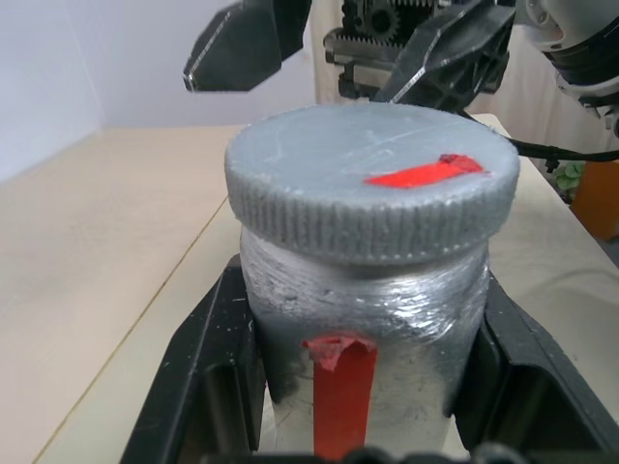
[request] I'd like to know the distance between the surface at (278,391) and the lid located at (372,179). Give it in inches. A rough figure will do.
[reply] 2 in
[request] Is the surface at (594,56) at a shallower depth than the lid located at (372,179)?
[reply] no
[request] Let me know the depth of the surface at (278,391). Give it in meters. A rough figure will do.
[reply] 0.07 m
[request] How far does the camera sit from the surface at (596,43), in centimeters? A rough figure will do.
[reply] 22 cm
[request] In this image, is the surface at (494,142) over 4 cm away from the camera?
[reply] yes
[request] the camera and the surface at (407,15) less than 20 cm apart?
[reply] yes
